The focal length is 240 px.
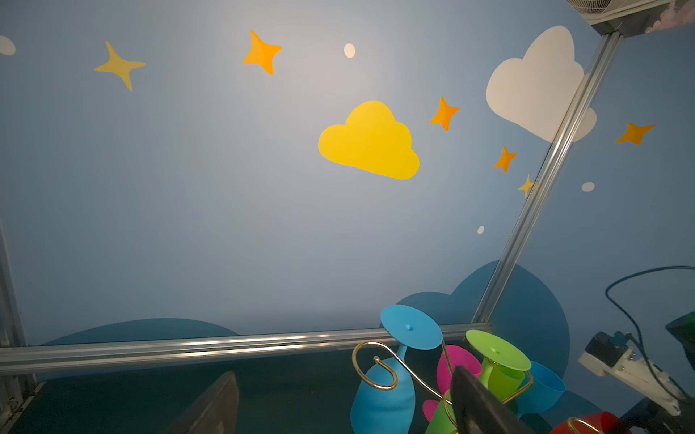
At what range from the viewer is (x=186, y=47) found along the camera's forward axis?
1.219 ft

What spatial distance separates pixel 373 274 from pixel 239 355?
0.37 metres

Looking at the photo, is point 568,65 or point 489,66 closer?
point 489,66

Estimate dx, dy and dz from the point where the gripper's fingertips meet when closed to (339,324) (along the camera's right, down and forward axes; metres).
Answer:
(-0.007, 0.169, 0.598)

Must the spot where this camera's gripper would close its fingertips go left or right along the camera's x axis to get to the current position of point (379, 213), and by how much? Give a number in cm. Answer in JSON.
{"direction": "right", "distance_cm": 9.1}

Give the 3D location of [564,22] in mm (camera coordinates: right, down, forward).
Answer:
(517, -479, 573)

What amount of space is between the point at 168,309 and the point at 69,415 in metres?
0.20

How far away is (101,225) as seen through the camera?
0.42 m

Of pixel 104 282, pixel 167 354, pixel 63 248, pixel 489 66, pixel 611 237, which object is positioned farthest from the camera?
pixel 611 237

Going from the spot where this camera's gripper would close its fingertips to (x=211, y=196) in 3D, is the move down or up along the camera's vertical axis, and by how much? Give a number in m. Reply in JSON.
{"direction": "up", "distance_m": 0.130}

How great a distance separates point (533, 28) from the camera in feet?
1.81

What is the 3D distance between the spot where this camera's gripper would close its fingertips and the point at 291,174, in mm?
451

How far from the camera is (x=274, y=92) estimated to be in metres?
0.43

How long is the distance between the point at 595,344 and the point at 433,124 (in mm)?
464

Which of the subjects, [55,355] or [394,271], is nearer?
[55,355]

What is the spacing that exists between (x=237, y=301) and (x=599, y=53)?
1084 millimetres

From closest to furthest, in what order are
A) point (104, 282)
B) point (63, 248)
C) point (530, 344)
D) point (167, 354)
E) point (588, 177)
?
point (63, 248)
point (104, 282)
point (167, 354)
point (588, 177)
point (530, 344)

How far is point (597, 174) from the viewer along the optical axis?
2.117 feet

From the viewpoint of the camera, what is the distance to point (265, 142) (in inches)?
18.01

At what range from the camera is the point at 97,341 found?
49.0 centimetres

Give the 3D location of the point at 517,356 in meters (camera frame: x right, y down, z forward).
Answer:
(0.225, 0.137, 0.312)

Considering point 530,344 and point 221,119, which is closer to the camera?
point 221,119

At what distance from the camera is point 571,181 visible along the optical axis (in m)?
0.69

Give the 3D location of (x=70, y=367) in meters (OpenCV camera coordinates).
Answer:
(-0.489, 0.209, 0.436)

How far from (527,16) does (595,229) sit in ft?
1.68

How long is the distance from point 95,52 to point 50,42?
0.04 meters

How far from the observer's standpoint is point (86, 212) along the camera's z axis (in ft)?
1.33
